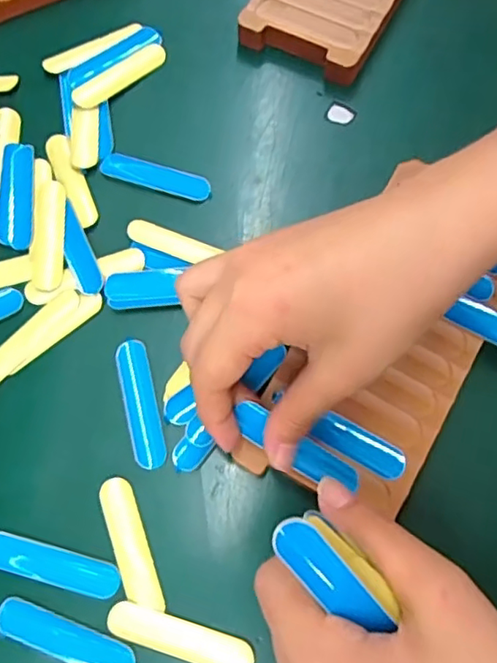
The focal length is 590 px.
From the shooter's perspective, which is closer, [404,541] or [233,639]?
[404,541]

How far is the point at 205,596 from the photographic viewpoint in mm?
255

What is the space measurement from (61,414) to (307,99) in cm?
22.2

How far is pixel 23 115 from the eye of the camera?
1.096 feet

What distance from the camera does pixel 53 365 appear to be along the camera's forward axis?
289 mm

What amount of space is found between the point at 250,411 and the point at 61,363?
10.2 cm

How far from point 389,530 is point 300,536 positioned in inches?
1.83

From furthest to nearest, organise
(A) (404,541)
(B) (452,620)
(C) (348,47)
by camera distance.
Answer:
(C) (348,47) → (A) (404,541) → (B) (452,620)

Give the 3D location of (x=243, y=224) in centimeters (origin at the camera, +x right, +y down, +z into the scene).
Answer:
(-0.3, -5.7, 31.2)

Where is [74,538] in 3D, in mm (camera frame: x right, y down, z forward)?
(-79, 93, 263)

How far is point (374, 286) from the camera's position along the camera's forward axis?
0.204 m

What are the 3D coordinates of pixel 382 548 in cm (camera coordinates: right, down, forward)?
(4.6, 7.4, 20.4)

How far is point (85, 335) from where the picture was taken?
0.961ft

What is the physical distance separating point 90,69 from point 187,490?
0.244 m

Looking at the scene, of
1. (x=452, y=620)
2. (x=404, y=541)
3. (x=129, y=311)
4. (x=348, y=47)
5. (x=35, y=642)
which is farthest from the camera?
(x=348, y=47)

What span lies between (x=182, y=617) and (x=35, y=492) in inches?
3.43

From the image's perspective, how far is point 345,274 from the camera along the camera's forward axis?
204 millimetres

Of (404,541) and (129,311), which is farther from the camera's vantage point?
(129,311)

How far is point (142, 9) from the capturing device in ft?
1.155

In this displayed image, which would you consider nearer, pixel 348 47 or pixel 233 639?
pixel 233 639

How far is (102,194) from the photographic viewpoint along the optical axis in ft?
1.046

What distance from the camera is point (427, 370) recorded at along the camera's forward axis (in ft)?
0.894

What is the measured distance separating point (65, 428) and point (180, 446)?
5.7 centimetres
